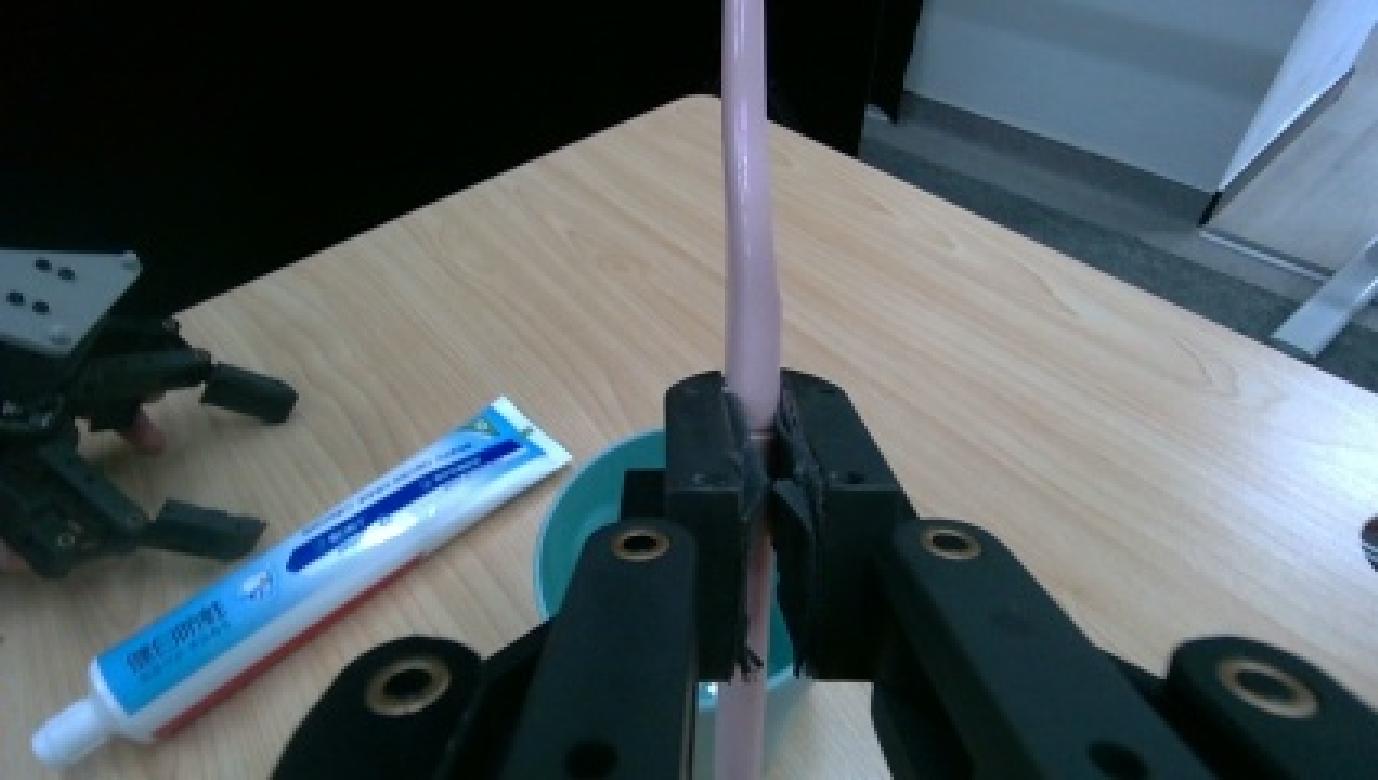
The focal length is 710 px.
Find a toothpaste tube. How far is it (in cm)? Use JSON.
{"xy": [199, 654], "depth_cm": 25.5}
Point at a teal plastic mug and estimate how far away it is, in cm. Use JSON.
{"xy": [586, 508], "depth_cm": 21.7}
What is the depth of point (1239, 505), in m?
0.300
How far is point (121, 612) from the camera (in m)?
0.303
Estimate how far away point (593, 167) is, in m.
0.537
